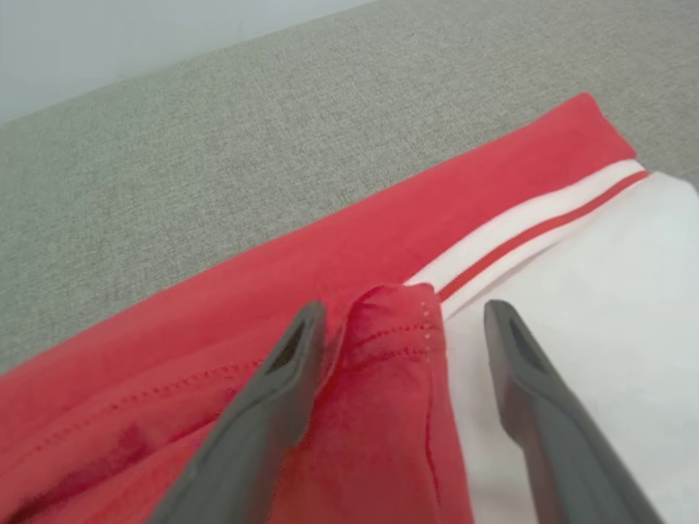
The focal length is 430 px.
Please tell me the depth of the surface at (269,190) as seen from the camera.
=> Estimated at 0.17m.
Measure how far the surface at (269,190) and the surface at (505,93) are from each other.
=> 0.11m
From this vantage point, how far off is the surface at (553,129)?
=> 0.17m or so.
how far apart the surface at (234,221) and the surface at (292,72)
=> Estimated: 0.09m.
In this image, which is closer: the surface at (286,137) or the surface at (609,26)?
=> I'd say the surface at (286,137).
I want to know how far the surface at (234,221) is from the camera.
=> It's about 0.17m away.
The surface at (292,72) — depth?
=> Close to 0.22m.
